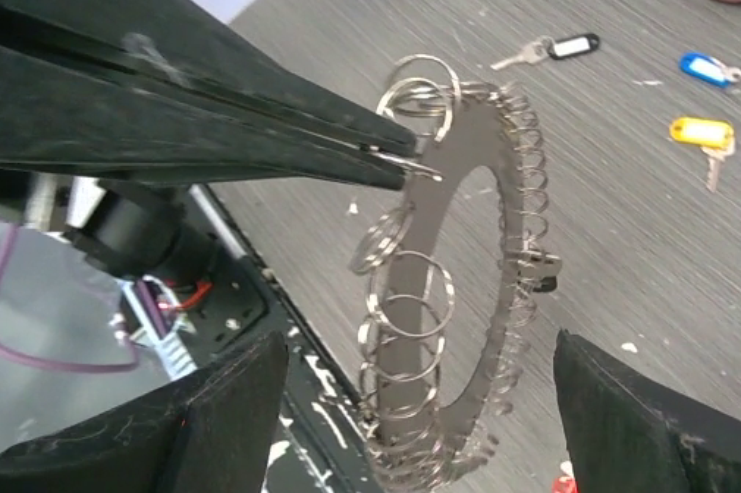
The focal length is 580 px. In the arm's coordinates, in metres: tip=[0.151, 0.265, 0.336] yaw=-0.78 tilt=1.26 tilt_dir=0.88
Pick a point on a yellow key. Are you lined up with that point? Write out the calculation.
Yellow key: at (696, 131)
Spot straight below the gripper: (423, 350)
Offset right in the image ~ 0.152 m
Offset up in the image ~ 0.252 m
Image right, in the arm's axes = (cos(yaw), sin(yaw)) = (cos(-0.78), sin(-0.78)) = (0.711, -0.703)
Image up, in the arm's axes = (-sin(yaw), cos(yaw)) = (0.703, 0.711)
Move = offset right * image right + offset up * image up = 0.152 * (0.711, -0.703) + 0.252 * (0.703, 0.711) = (0.285, 0.072) m
New position = tip + move = (0.151, 0.265) + (0.285, 0.072) = (0.436, 0.337) m
Distance to move = sqrt(0.285**2 + 0.072**2) = 0.294 m
Lined up (within 0.02 m)? 0.294 >= 0.02, so no
